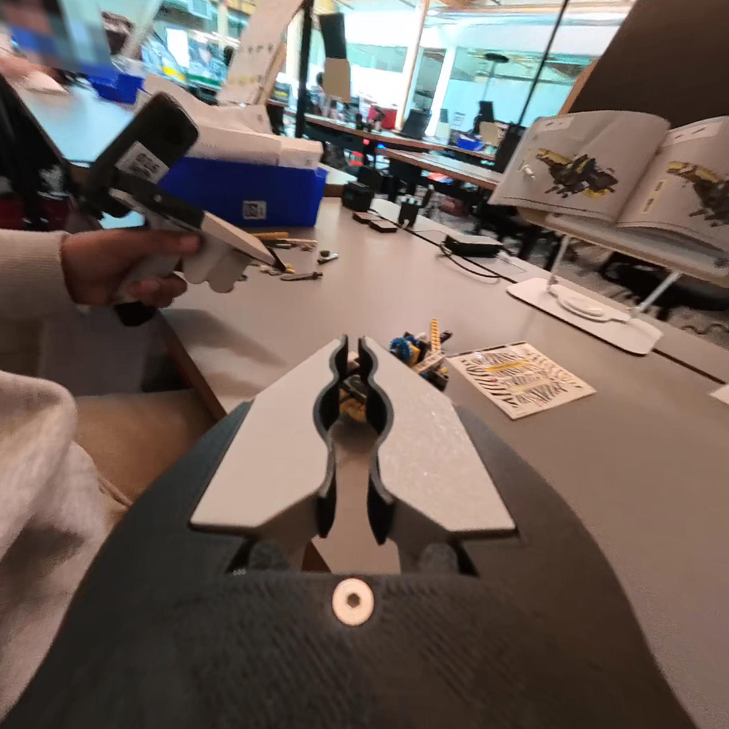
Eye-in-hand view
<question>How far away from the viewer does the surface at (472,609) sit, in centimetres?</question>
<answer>That's 4.9 cm.</answer>
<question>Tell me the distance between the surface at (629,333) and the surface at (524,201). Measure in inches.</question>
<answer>They're about 10.7 in apart.</answer>
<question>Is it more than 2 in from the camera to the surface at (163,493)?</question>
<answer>Yes.</answer>
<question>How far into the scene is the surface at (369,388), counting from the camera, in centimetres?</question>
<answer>It's roughly 10.5 cm from the lens.</answer>
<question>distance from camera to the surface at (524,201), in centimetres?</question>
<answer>Roughly 51.4 cm.</answer>
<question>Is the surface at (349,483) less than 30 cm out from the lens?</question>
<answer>Yes.</answer>
